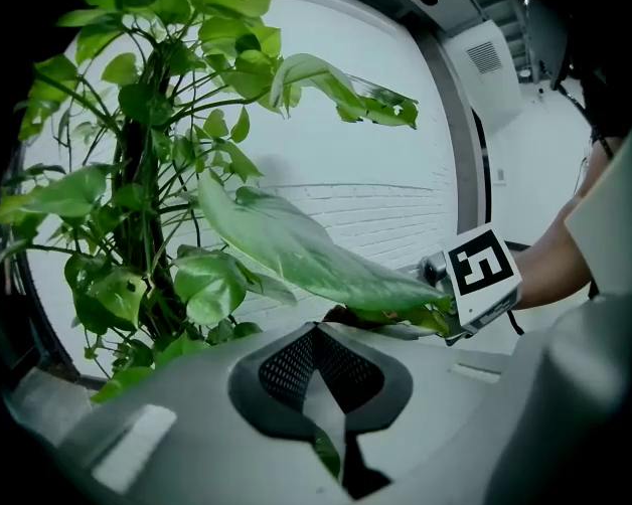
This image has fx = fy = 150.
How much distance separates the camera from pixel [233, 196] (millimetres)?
Around 503 mm
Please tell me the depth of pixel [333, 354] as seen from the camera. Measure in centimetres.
Around 8 cm
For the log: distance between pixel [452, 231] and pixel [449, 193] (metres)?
Around 0.38 m
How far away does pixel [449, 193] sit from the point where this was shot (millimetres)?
Around 1050 mm
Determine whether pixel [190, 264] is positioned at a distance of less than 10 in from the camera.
Yes
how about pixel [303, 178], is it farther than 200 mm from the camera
Yes
